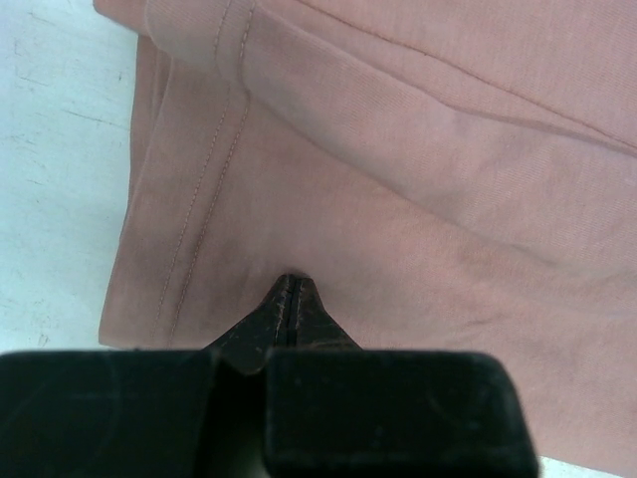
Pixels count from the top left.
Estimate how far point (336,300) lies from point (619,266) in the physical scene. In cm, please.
approx 10.0cm

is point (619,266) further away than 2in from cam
yes

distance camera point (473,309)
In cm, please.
It's 14.9cm away.

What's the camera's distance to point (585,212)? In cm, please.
It's roughly 12.9cm from the lens.

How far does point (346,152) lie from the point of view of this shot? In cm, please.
Depth: 12.3cm.

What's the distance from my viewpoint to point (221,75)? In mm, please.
The camera is 118mm from point (221,75).

